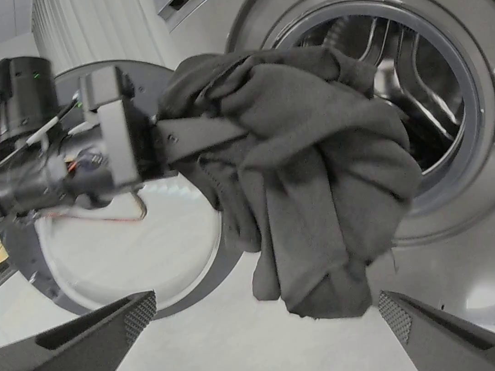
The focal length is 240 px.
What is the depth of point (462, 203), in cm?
26.8
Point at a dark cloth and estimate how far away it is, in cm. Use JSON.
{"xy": [320, 183], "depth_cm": 13.5}
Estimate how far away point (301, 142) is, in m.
0.121
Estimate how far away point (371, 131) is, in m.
0.121
